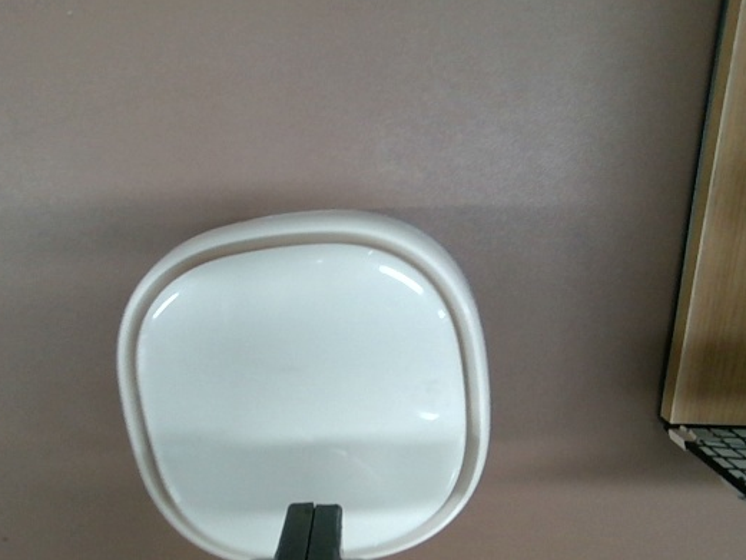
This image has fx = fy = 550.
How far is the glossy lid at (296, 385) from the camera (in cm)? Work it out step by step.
Actual size ≈ 13.0 cm
Opposite edges: (121, 389), (487, 381)
Size in the image = √((487 − 121)² + (389 − 381)²) = 366 px
Depth = focal length × actual size ÷ size in the image = 550 × 13.0 ÷ 366 = 19.5 cm
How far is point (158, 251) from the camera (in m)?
0.318
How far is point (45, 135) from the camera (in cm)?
30.3
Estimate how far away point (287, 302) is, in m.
0.185
